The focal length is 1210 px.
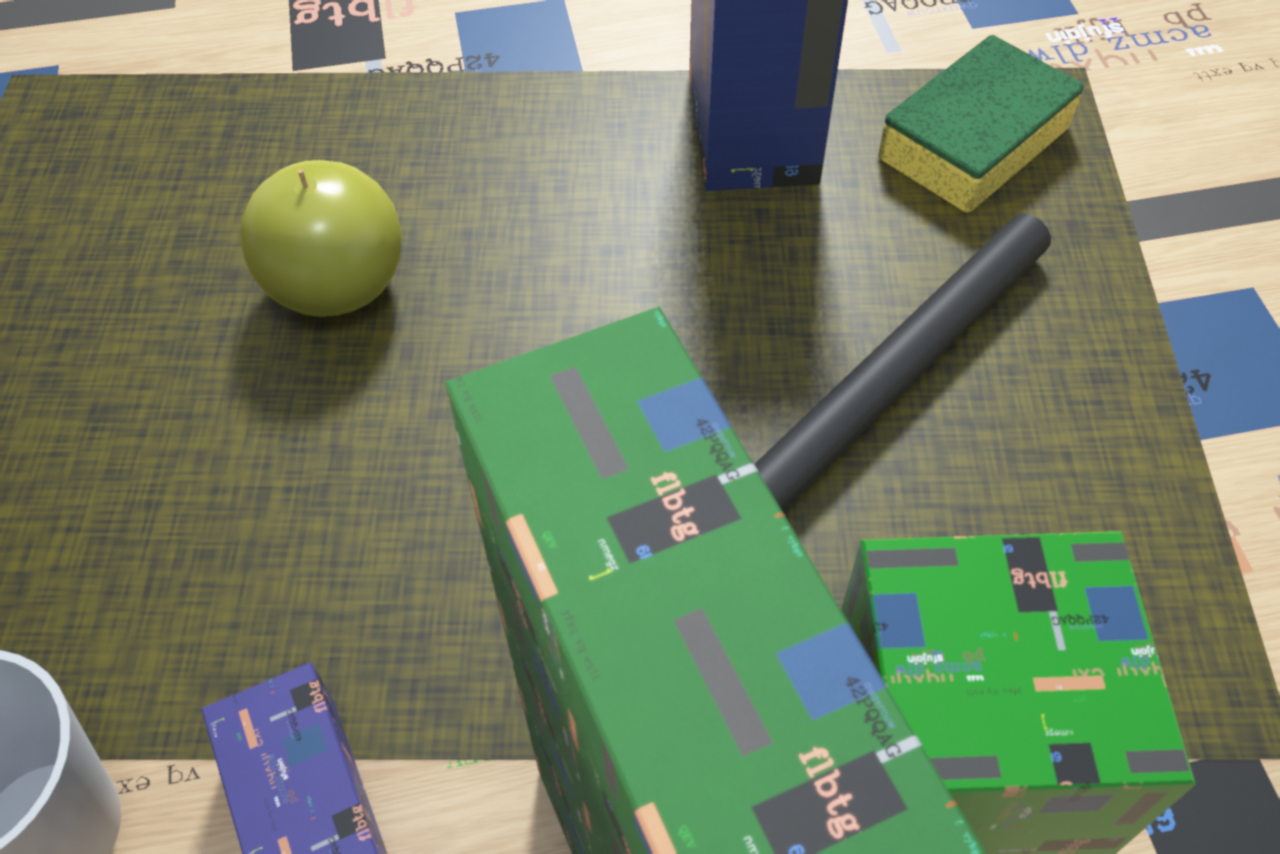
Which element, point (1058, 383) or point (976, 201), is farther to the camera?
point (976, 201)

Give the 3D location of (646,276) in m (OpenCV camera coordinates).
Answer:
(0.003, -0.080, 0.646)

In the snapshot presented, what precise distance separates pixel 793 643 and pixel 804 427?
33.0cm

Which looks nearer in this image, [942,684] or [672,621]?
[672,621]

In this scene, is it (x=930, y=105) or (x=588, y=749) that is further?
(x=930, y=105)

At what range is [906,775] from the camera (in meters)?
0.22

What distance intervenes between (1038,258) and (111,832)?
512mm

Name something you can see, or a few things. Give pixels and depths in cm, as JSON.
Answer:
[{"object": "box", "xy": [1026, 683], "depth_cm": 29.5}]

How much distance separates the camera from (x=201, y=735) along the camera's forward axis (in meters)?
0.51

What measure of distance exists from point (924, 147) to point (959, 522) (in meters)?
0.22

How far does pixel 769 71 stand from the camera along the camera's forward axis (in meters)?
0.61

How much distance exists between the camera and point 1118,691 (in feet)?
0.96

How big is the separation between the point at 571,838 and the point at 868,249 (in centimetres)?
35.8

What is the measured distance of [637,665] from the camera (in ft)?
0.77

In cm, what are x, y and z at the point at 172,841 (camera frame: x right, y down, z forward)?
(-18.5, 16.4, 48.1)

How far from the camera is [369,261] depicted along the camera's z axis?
0.59 meters

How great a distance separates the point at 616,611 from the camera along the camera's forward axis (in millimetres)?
241

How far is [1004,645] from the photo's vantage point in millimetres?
301
